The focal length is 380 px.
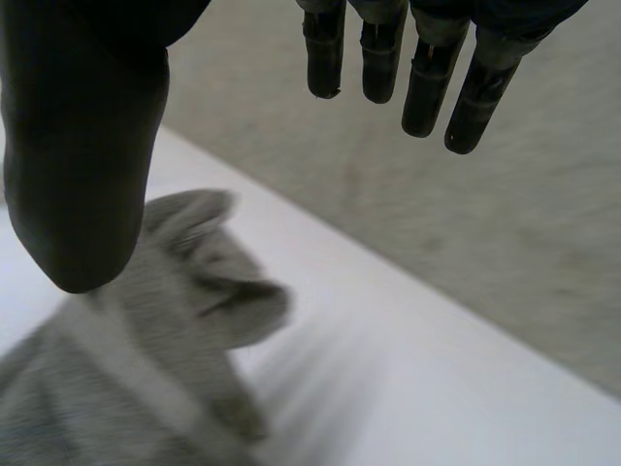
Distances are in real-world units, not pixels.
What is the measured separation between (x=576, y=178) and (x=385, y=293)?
319 mm

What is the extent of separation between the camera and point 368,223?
70.0 centimetres

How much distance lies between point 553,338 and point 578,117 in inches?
13.15

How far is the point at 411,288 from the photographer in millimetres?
641

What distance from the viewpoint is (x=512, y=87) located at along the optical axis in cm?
55.0

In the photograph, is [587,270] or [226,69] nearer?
[587,270]

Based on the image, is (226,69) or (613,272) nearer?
(613,272)

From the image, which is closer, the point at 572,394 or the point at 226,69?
the point at 572,394

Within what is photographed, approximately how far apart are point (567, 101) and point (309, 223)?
17.19 inches

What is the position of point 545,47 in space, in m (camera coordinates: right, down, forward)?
(0.329, -0.252, 0.521)

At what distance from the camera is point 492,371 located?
0.53 m

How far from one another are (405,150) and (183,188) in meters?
0.39

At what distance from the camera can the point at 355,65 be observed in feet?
2.12

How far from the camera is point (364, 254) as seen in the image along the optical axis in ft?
2.21

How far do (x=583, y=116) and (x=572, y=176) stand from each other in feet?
0.27

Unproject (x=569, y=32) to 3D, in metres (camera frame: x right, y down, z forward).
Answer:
(0.351, -0.265, 0.508)

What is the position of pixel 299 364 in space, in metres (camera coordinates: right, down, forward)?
(-0.009, 0.155, 0.440)

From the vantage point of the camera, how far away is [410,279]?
0.67 m

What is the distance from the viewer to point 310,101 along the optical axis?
701 millimetres

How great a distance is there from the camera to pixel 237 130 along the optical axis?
0.79m

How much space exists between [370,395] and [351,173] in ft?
1.28
